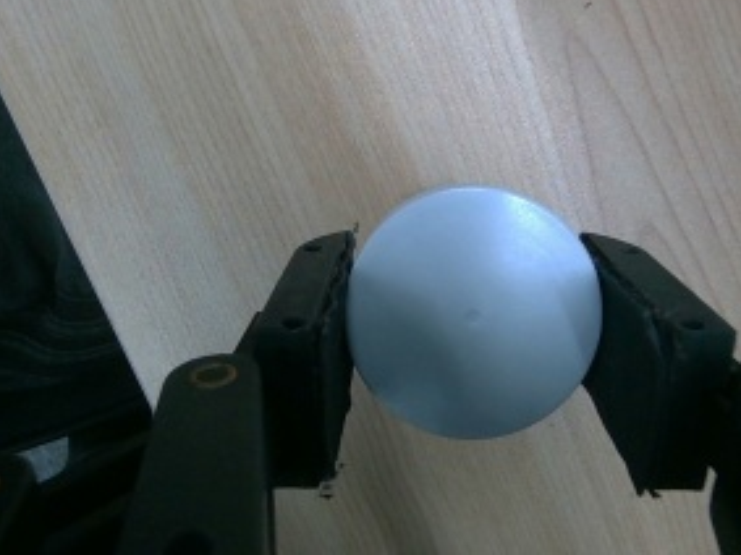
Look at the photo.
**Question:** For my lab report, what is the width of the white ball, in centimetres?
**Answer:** 3.8 cm.

